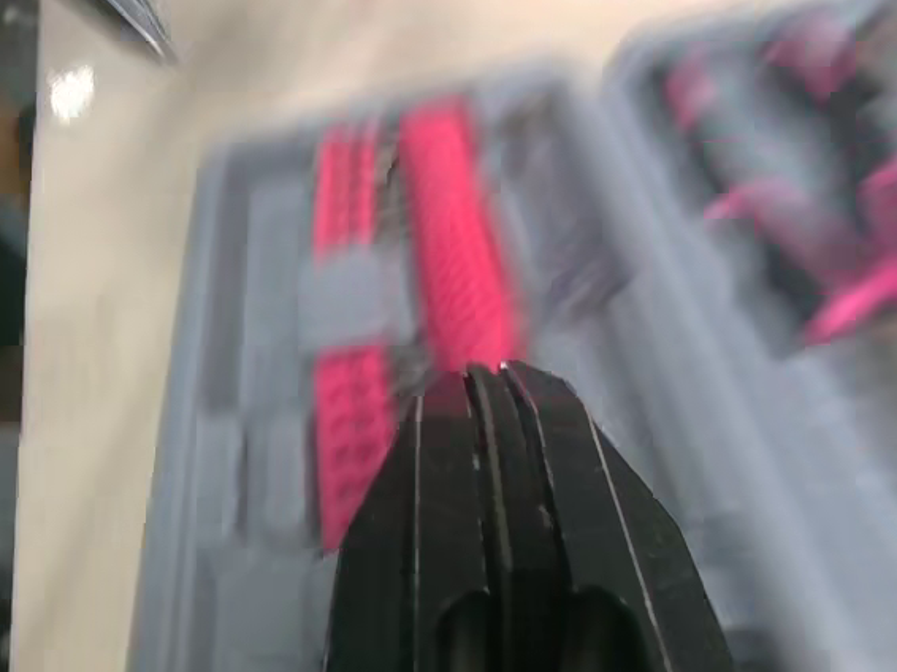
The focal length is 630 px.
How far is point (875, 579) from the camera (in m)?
0.09
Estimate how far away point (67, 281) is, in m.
0.18
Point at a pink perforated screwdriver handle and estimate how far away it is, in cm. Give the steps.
Pixel: (461, 276)
Edges: (416, 245), (494, 229)
Span in pixels = √((494 − 416)² + (245 − 229)²) = 80 px
True span ≈ 1.8 cm
Depth = focal length × true span / span in pixels = 630 × 1.8 / 80 = 14.2 cm
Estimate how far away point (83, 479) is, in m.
0.15
